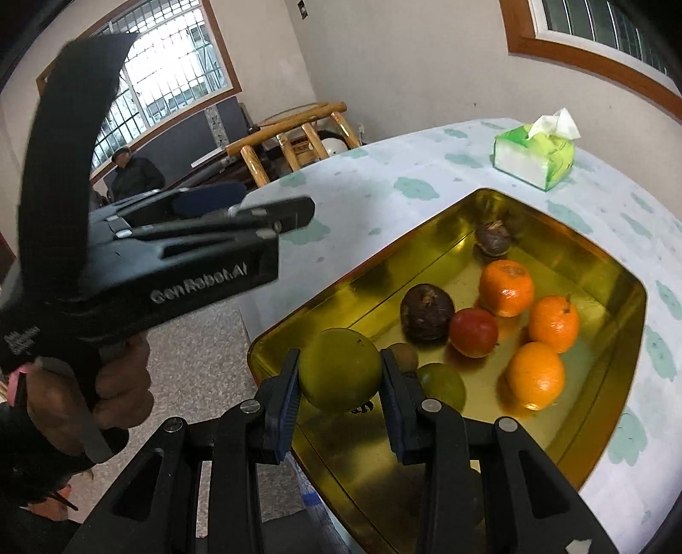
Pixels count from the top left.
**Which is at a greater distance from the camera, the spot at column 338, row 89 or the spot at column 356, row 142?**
spot at column 338, row 89

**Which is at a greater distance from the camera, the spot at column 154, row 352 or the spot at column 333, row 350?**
spot at column 154, row 352

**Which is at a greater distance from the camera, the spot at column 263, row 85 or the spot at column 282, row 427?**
spot at column 263, row 85

